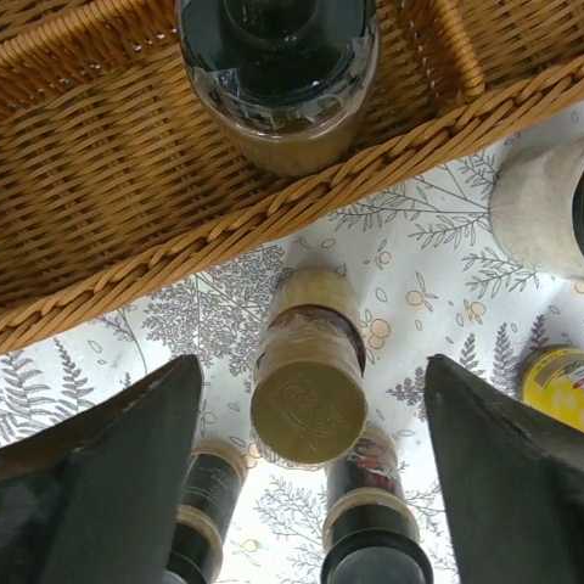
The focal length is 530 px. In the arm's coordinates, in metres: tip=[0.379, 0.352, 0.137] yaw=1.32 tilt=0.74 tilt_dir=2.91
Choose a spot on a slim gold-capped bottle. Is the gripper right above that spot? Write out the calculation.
Slim gold-capped bottle: pixel (308, 387)
Going straight down, the gripper lands at: (310, 362)
Error right in the image ~ 0.000 m
Error up in the image ~ 0.000 m
Image right, in the arm's axes = (cos(yaw), sin(yaw)) = (cos(1.32), sin(1.32)) = (0.248, 0.969)
Image up, in the arm's axes = (-sin(yaw), cos(yaw)) = (-0.969, 0.248)
Move = error right * image right + error up * image up = 0.000 * (0.248, 0.969) + 0.000 * (-0.969, 0.248) = (0.000, 0.000) m
New position = tip + move = (0.379, 0.352) + (0.000, 0.000) = (0.379, 0.352) m
Distance to move = sqrt(0.000**2 + 0.000**2) = 0.000 m
Lined up (within 0.02 m)? 0.000 < 0.02, so yes
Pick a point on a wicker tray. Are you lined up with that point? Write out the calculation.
Wicker tray: pixel (35, 183)
Going straight down, the gripper lands at: (310, 362)
Error right in the image ~ -0.141 m
Error up in the image ~ 0.062 m
Image right, in the arm's axes = (cos(yaw), sin(yaw)) = (cos(1.32), sin(1.32)) = (0.248, 0.969)
Image up, in the arm's axes = (-sin(yaw), cos(yaw)) = (-0.969, 0.248)
Move = error right * image right + error up * image up = -0.141 * (0.248, 0.969) + 0.062 * (-0.969, 0.248) = (-0.095, -0.121) m
New position = tip + move = (0.379, 0.352) + (-0.095, -0.121) = (0.284, 0.231) m
Distance to move = sqrt((-0.095)**2 + (-0.121)**2) = 0.154 m
Lined up (within 0.02 m)? 0.154 >= 0.02, so no
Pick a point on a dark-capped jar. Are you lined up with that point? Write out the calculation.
Dark-capped jar: pixel (279, 73)
Going straight down, the gripper lands at: (310, 362)
Error right in the image ~ -0.008 m
Error up in the image ~ 0.080 m
Image right, in the arm's axes = (cos(yaw), sin(yaw)) = (cos(1.32), sin(1.32)) = (0.248, 0.969)
Image up, in the arm's axes = (-sin(yaw), cos(yaw)) = (-0.969, 0.248)
Move = error right * image right + error up * image up = -0.008 * (0.248, 0.969) + 0.080 * (-0.969, 0.248) = (-0.080, 0.012) m
New position = tip + move = (0.379, 0.352) + (-0.080, 0.012) = (0.299, 0.364) m
Distance to move = sqrt((-0.080)**2 + 0.012**2) = 0.081 m
Lined up (within 0.02 m)? 0.081 >= 0.02, so no
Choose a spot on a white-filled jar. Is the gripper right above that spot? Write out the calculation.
White-filled jar: pixel (539, 201)
Going straight down, the gripper lands at: (310, 362)
Error right in the image ~ 0.090 m
Error up in the image ~ 0.048 m
Image right, in the arm's axes = (cos(yaw), sin(yaw)) = (cos(1.32), sin(1.32)) = (0.248, 0.969)
Image up, in the arm's axes = (-sin(yaw), cos(yaw)) = (-0.969, 0.248)
Move = error right * image right + error up * image up = 0.090 * (0.248, 0.969) + 0.048 * (-0.969, 0.248) = (-0.024, 0.099) m
New position = tip + move = (0.379, 0.352) + (-0.024, 0.099) = (0.355, 0.451) m
Distance to move = sqrt((-0.024)**2 + 0.099**2) = 0.102 m
Lined up (within 0.02 m)? 0.102 >= 0.02, so no
